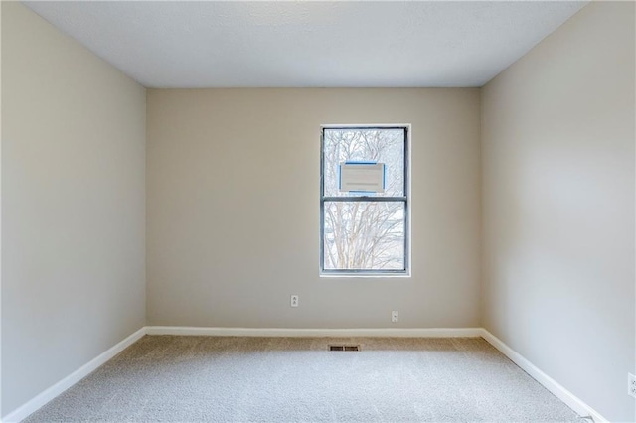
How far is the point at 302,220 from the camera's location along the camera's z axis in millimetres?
3279

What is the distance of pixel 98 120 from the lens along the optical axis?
264cm

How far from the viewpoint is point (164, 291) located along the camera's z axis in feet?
10.9

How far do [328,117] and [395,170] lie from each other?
35.0 inches

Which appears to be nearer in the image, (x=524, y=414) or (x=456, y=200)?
(x=524, y=414)

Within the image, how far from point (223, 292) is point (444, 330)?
2301 millimetres

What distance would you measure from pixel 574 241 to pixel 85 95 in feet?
12.1

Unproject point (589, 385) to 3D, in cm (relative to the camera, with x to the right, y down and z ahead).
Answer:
(169, 108, 198)

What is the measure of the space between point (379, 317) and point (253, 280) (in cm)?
134

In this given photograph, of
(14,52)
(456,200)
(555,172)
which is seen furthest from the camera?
(456,200)

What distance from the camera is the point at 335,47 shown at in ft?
7.91

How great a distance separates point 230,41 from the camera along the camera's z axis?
2.33m

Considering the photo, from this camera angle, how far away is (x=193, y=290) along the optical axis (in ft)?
10.8

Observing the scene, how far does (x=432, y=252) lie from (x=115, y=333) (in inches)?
121

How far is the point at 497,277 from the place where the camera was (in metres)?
3.01

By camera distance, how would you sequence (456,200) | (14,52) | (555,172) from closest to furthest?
(14,52), (555,172), (456,200)

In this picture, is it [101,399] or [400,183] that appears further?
[400,183]

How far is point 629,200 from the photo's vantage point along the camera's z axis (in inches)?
66.9

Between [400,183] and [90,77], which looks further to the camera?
[400,183]

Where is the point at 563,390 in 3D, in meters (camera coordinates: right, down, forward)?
(1.67, 1.22, 2.17)

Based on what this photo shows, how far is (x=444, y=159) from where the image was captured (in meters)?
3.26

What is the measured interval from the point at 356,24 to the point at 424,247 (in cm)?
215

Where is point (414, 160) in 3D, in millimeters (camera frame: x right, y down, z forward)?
(992, -524, 3266)
